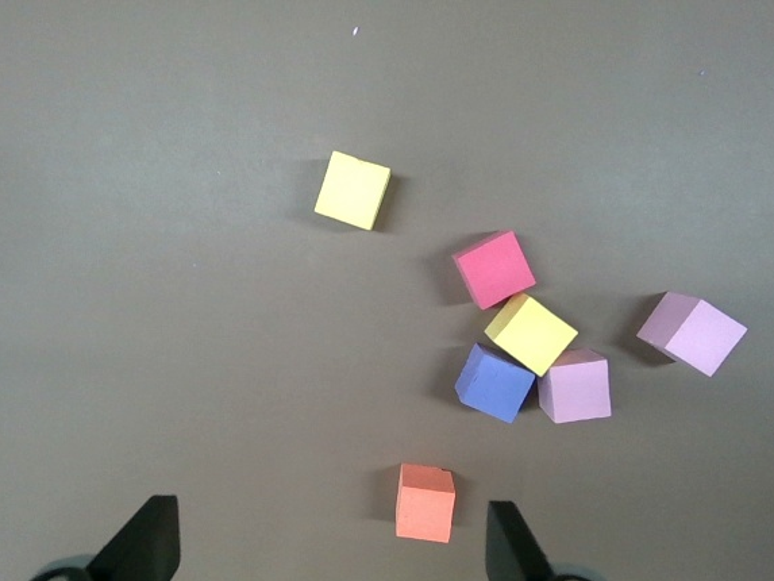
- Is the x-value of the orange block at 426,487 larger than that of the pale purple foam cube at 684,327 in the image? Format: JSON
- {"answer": "no"}
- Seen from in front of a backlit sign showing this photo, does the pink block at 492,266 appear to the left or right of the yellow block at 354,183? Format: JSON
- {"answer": "right"}
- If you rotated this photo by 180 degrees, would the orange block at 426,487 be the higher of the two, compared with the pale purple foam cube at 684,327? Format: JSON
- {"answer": "yes"}
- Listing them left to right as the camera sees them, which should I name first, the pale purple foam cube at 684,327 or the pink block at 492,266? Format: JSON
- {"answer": "the pink block"}
